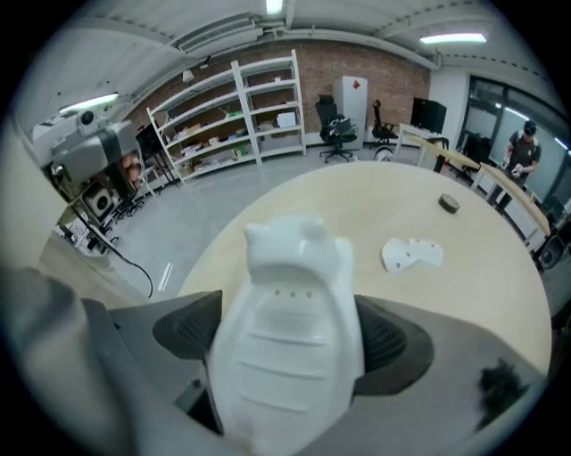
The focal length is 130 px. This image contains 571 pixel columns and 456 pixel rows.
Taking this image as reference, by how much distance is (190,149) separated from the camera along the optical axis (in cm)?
246.7

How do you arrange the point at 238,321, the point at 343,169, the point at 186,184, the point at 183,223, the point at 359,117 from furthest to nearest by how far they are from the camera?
the point at 186,184, the point at 359,117, the point at 183,223, the point at 343,169, the point at 238,321

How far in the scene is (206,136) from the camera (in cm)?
257.0

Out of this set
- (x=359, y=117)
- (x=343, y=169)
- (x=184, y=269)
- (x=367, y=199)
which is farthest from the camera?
(x=359, y=117)

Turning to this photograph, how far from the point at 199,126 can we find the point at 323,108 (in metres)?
2.484

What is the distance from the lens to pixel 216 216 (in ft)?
5.844

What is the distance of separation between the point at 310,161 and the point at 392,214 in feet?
8.613

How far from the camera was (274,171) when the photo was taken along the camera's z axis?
2.390m

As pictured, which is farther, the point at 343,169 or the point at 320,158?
the point at 320,158

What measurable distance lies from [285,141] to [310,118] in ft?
2.592

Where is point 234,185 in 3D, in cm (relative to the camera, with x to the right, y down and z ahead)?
(-96.0, -78.8, 226.6)

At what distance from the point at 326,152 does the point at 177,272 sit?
3238 millimetres

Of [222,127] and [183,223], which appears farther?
[222,127]

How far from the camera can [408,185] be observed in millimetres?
289

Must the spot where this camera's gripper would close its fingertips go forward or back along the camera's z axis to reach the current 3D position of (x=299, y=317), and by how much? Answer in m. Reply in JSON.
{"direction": "back", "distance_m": 0.040}

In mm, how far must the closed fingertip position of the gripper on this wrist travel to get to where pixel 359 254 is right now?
150

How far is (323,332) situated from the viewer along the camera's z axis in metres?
0.066

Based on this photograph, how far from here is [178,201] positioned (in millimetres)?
2302

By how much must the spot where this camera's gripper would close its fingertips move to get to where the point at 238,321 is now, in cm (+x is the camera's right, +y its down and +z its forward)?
(-2.2, 0.1, -3.9)

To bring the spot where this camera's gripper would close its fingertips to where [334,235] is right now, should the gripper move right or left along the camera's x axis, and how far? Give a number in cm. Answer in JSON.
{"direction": "right", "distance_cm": 8.8}

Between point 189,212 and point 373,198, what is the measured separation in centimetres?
252.4

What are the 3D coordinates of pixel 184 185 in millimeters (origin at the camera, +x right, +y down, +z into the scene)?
(-2546, -1081, 2760)

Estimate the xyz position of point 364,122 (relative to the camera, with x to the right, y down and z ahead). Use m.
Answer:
(1.713, -2.395, 2.296)

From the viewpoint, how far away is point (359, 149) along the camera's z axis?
277.8 cm

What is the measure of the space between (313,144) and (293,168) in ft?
4.542

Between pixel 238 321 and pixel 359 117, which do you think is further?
pixel 359 117

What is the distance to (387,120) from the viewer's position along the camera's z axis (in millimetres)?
2508
